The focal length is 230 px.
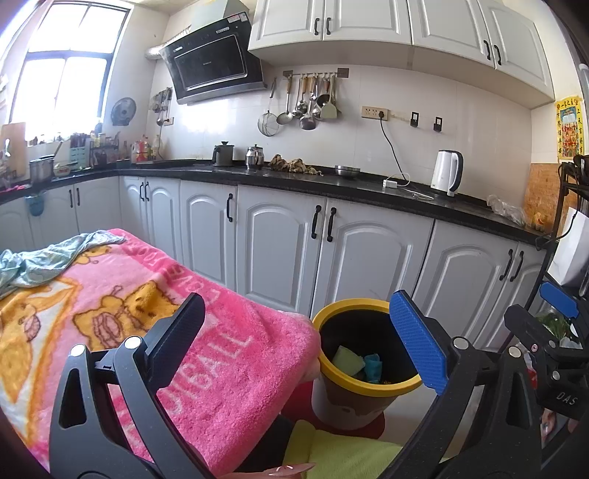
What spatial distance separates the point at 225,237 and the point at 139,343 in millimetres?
1015

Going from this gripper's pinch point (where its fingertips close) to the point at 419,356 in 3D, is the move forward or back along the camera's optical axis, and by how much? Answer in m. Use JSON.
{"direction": "back", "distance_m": 0.058}

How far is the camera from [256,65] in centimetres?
114.5

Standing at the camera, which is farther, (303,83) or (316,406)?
(303,83)

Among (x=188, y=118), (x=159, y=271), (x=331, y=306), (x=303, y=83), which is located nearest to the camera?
(x=159, y=271)

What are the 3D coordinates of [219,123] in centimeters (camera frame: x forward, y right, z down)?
(153.2, -57.9, -85.1)

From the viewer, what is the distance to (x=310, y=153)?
1.334m

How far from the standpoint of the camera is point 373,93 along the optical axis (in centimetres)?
108.8

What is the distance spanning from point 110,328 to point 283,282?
2.522 feet

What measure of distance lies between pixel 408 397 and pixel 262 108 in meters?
1.798

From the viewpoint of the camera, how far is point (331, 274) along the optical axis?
0.874 m

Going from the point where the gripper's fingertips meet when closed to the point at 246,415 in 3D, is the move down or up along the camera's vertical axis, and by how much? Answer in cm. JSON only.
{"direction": "down", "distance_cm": 16.5}

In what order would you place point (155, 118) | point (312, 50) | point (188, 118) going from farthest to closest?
1. point (155, 118)
2. point (188, 118)
3. point (312, 50)

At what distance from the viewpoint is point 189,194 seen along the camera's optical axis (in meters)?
1.069

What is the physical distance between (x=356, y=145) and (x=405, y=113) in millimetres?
361

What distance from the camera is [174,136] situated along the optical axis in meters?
1.753

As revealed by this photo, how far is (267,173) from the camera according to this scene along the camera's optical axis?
98.4cm

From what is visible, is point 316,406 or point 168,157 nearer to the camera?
point 316,406

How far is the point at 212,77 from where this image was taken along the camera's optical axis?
1.307 meters

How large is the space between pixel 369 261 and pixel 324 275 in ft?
0.622

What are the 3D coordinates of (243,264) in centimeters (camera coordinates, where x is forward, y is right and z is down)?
(103.9, -23.8, 14.0)

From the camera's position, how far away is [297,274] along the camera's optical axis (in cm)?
93.6

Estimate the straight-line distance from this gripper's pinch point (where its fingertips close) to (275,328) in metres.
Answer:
0.240

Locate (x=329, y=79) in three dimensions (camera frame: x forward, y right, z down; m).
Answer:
(1.142, 0.215, -0.950)

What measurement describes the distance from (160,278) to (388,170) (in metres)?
1.208

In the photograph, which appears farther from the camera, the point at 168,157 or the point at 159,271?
the point at 168,157

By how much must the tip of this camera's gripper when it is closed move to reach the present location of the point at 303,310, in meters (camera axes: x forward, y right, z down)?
(0.845, 0.042, 0.307)
